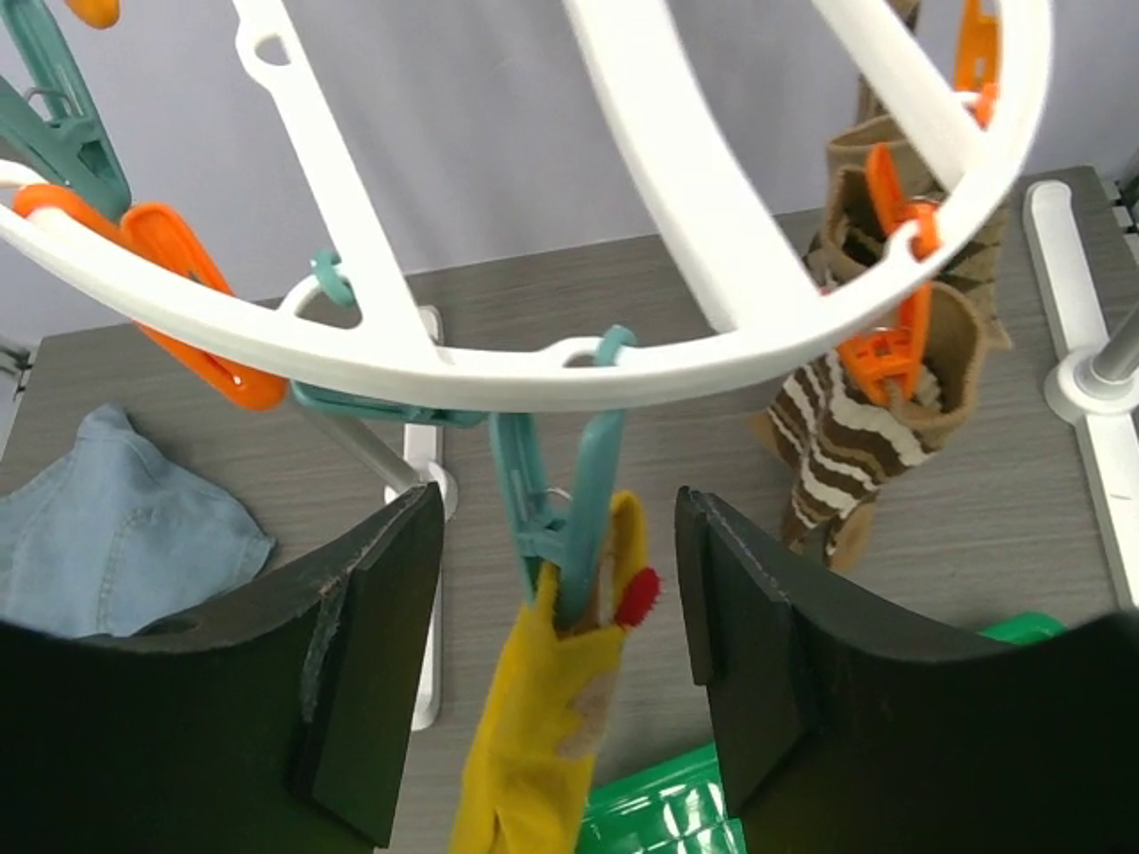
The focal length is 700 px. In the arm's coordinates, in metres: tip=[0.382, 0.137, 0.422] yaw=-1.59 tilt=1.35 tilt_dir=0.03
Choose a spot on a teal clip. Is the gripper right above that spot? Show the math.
Teal clip: at (566, 538)
Going straight down, the gripper lands at: (562, 515)
Gap right in the picture ≈ 0.002 m
Gap up in the picture ≈ -0.006 m
Picture right, in the arm's axes = (cos(yaw), sin(yaw)) = (cos(-1.59), sin(-1.59)) = (-0.019, -1.000)
Picture up, in the arm's axes = (-sin(yaw), cos(yaw)) = (1.000, -0.019)
Move = gap right × picture right + gap up × picture up = 0.002 × (-0.019, -1.000) + (-0.006) × (1.000, -0.019) = (-0.006, -0.002) m
New position = tip + move = (0.382, 0.137) + (-0.006, -0.002) = (0.376, 0.135) m
Length of the move = √((-0.006)² + (-0.002)²) = 0.006 m
Lined up (within 0.02 m)? 0.006 < 0.02, so yes
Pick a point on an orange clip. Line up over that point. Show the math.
Orange clip: at (161, 223)
Going straight down, the gripper lands at: (562, 515)
Gap right in the picture ≈ -0.096 m
Gap up in the picture ≈ 0.073 m
Picture right, in the arm's axes = (cos(yaw), sin(yaw)) = (cos(-1.59), sin(-1.59)) = (-0.019, -1.000)
Picture up, in the arm's axes = (-sin(yaw), cos(yaw)) = (1.000, -0.019)
Move = gap right × picture right + gap up × picture up = -0.096 × (-0.019, -1.000) + 0.073 × (1.000, -0.019) = (0.075, 0.095) m
New position = tip + move = (0.382, 0.137) + (0.075, 0.095) = (0.457, 0.232) m
Length of the move = √(0.075² + 0.095²) = 0.121 m
Lined up before the move (within 0.02 m)? 0.121 ≥ 0.02, so no
